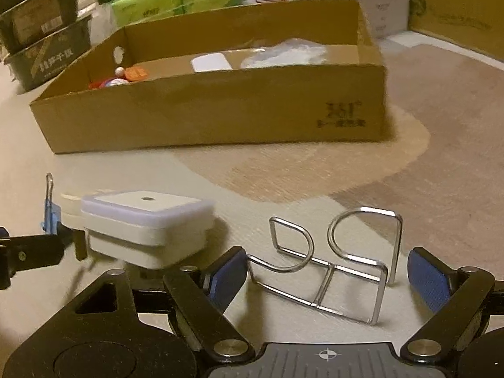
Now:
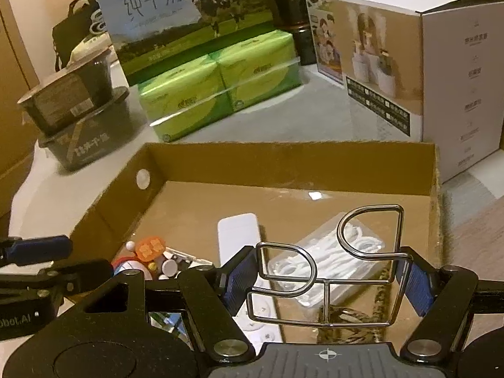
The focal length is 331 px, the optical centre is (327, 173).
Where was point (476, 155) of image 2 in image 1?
[390, 28]
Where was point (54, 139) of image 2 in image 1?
[23, 53]
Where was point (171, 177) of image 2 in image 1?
[140, 59]
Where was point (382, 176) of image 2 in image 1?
[320, 29]
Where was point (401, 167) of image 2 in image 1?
[334, 19]
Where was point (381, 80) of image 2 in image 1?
out of view
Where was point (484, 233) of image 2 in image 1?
[402, 60]
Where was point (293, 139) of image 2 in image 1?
hidden
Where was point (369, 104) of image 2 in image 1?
out of view
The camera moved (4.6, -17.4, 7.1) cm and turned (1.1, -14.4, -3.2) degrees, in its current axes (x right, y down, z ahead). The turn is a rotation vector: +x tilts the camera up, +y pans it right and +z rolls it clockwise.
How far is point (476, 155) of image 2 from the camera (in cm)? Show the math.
Match in image 1: (390, 28)
Lens distortion: too large to triangulate
Depth ≈ 33.2 cm
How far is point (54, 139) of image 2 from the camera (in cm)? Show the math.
Match in image 1: (23, 53)
Lens distortion: too large to triangulate
Depth ≈ 41.7 cm
